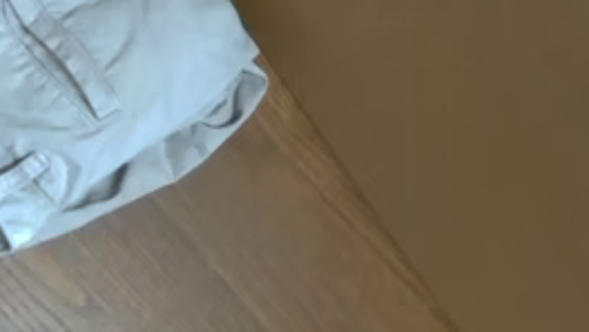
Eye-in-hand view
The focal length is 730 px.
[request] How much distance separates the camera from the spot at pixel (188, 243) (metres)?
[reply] 0.546 m from the camera.
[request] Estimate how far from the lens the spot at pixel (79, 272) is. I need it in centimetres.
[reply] About 48.5 cm.
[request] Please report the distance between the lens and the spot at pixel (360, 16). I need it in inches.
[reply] Depth: 20.8 in.
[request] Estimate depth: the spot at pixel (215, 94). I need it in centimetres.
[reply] Looks like 51.9 cm.
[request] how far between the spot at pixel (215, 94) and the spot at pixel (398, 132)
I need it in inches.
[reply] 6.2 in
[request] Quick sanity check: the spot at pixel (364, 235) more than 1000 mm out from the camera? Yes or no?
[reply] No.
